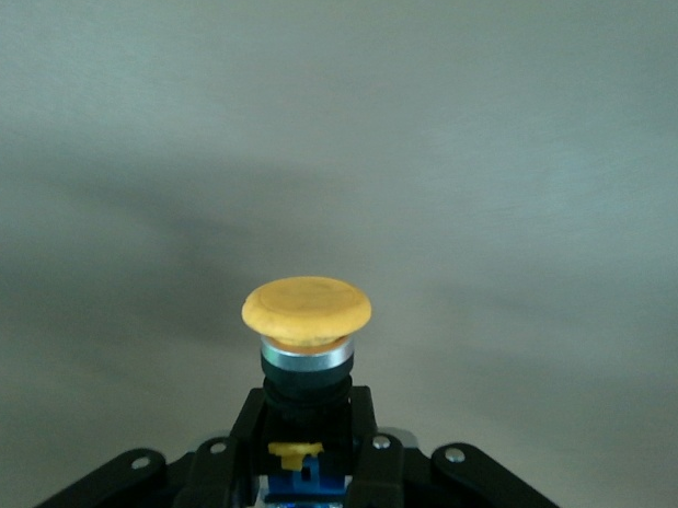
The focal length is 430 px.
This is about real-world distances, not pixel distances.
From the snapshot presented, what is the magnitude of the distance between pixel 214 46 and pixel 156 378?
227 mm

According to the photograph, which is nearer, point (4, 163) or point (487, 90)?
point (487, 90)

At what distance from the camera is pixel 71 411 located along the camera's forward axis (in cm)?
30.9

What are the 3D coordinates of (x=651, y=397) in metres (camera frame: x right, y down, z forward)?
(0.210, 0.097, 0.283)

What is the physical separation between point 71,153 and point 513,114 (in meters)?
0.281

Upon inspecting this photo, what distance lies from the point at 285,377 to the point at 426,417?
204 millimetres

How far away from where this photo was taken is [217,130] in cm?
26.6

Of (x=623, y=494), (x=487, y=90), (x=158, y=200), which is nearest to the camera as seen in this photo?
(x=487, y=90)

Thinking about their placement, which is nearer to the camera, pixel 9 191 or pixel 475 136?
pixel 475 136

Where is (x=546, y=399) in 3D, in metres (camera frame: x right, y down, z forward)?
(0.141, 0.099, 0.287)

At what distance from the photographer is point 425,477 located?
0.108 meters

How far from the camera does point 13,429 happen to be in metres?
0.315

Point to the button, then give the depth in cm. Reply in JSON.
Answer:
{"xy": [307, 333], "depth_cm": 11.6}

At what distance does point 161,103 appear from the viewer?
0.870ft

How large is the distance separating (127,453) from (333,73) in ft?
0.737

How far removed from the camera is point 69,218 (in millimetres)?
282

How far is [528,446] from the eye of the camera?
294mm

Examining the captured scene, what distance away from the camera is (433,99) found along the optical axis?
0.256 m
